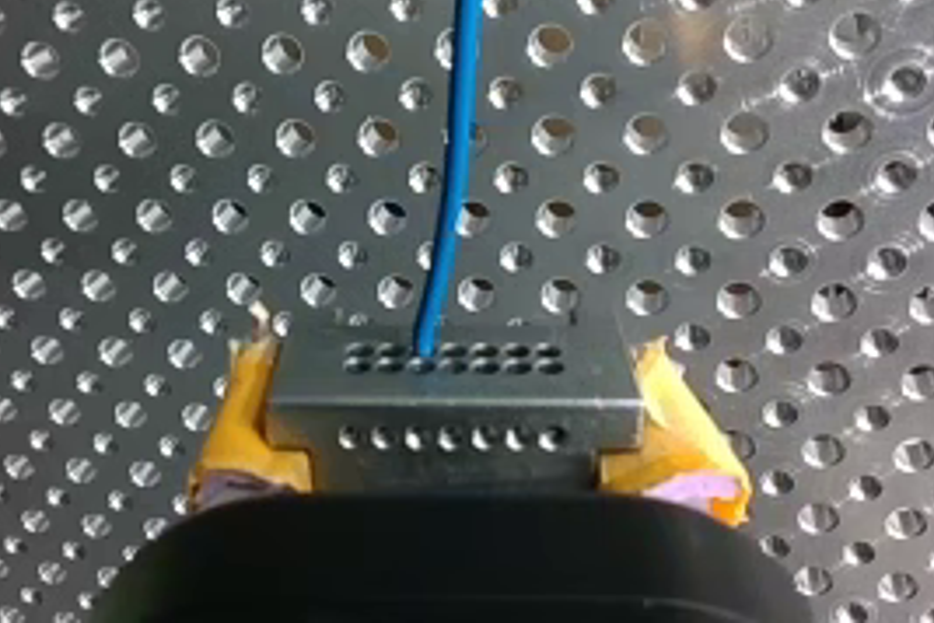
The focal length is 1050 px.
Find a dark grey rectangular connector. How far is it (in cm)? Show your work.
Pixel: (498, 414)
Opposite edges: (271, 407), (641, 407)
Span in pixels = 641 − 271 = 370 px
Actual span ≈ 4.0 cm
Distance from the camera = focal length × actual span / span in pixels = 1050 × 4.0 / 370 = 11.4 cm
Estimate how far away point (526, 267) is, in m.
0.248
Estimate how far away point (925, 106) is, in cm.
21.4
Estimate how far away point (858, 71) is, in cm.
21.3
